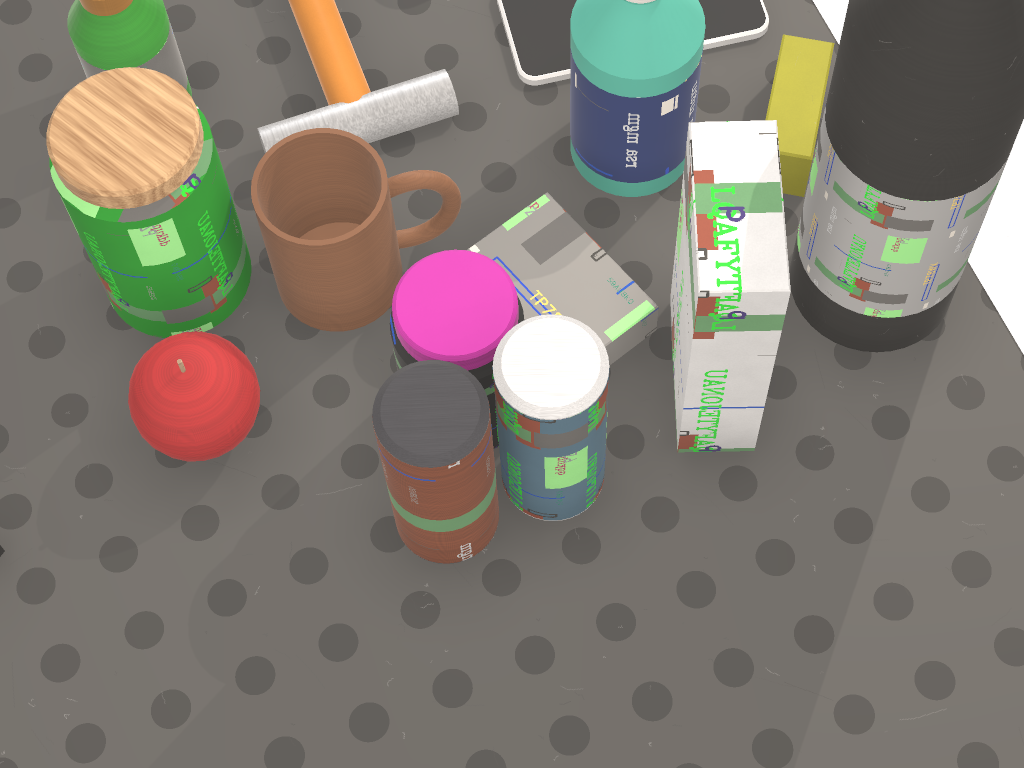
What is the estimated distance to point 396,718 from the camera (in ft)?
2.984

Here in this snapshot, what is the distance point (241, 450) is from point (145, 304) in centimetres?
9.1

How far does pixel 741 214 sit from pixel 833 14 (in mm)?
1085

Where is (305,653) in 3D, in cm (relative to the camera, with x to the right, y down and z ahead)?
(-10.3, 13.4, 92.5)

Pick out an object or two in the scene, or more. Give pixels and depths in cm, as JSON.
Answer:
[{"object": "can", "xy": [438, 459], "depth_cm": 82.4}, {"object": "jar", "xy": [149, 200], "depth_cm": 87.9}]

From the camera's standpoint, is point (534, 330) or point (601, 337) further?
point (601, 337)

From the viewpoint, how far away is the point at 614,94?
0.946 metres

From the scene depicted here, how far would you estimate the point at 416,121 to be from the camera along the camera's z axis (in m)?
1.040

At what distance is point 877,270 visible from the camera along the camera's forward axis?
911 mm

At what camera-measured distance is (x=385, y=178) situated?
933 mm

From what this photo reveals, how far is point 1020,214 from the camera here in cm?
174.2

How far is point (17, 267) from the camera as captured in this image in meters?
1.024

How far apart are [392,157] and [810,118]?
9.18 inches

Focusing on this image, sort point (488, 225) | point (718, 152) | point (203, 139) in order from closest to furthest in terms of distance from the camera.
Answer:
point (718, 152) < point (203, 139) < point (488, 225)

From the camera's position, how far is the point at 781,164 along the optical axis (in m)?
1.004

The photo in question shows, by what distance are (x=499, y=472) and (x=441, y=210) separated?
0.467ft

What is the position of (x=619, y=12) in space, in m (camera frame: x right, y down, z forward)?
(0.053, -0.183, 0.916)

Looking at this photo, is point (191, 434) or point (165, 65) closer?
point (191, 434)
